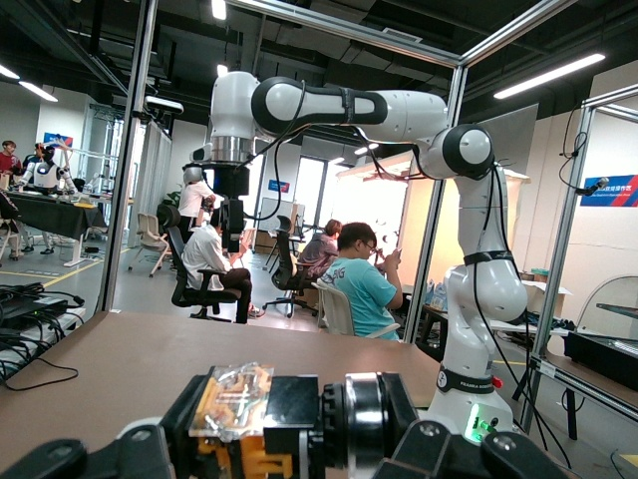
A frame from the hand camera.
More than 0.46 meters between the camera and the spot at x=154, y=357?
yes

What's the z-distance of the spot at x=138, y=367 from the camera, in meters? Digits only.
0.98

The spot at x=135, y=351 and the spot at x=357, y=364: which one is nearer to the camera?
spot at x=135, y=351

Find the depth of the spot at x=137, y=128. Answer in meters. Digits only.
1.30

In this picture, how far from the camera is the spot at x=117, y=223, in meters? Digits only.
1.31

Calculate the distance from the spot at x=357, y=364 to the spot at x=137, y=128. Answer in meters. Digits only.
1.08

